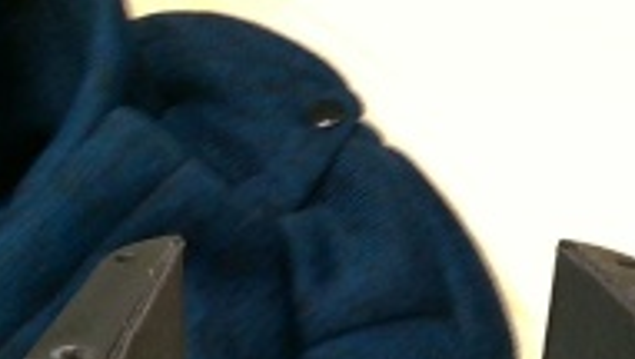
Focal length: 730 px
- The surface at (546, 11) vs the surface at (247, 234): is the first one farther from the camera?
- Yes
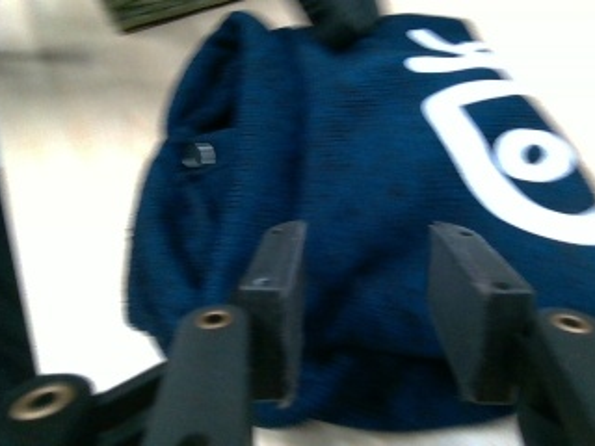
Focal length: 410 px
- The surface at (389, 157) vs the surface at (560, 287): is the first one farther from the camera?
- Yes
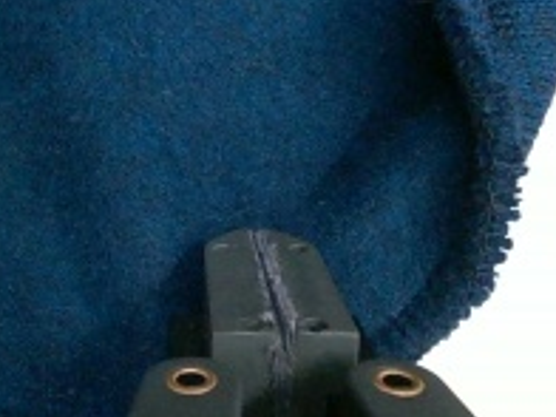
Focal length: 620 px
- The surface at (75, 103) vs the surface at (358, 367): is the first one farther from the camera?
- Yes
